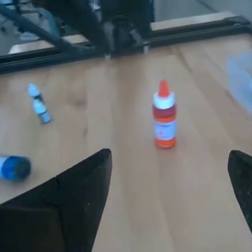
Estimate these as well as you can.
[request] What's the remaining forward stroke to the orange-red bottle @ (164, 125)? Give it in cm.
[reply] 21.7
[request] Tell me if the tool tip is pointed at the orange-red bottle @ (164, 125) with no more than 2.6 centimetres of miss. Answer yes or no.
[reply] no
